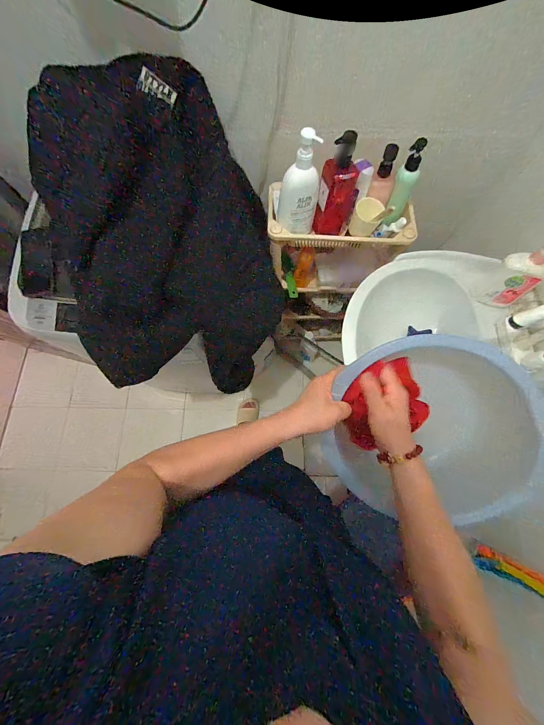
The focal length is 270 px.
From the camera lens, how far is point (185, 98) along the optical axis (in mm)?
581

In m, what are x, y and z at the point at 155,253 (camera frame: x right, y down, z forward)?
(-0.297, -0.279, 0.698)

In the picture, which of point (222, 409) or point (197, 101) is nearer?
point (197, 101)

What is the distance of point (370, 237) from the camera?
2.450 ft

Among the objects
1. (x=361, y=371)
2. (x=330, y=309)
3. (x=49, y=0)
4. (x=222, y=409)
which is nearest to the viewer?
(x=361, y=371)

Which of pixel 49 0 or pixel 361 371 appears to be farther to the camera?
pixel 49 0

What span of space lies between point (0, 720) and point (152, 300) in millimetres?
714

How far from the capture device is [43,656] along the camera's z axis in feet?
0.514

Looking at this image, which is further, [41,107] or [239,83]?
[239,83]

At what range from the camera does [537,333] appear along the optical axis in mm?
603

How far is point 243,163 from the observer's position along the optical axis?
72.1 cm

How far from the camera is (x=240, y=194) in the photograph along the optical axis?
76.7cm

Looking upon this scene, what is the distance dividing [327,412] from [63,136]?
0.705m

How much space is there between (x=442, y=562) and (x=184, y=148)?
0.890 metres

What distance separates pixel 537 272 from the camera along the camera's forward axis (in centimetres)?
58.4

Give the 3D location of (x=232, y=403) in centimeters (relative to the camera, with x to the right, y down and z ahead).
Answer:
(-22.7, 23.8, 159.0)

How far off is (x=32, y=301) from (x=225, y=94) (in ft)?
2.099

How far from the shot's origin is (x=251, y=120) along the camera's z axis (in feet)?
2.126

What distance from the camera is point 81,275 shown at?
0.617 m

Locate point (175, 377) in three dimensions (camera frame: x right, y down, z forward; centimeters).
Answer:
(-49.1, 7.7, 138.9)

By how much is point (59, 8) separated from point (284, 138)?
0.459 metres

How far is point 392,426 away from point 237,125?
2.485ft

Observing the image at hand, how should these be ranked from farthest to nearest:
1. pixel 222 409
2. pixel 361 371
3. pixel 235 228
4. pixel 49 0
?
pixel 222 409 → pixel 235 228 → pixel 49 0 → pixel 361 371
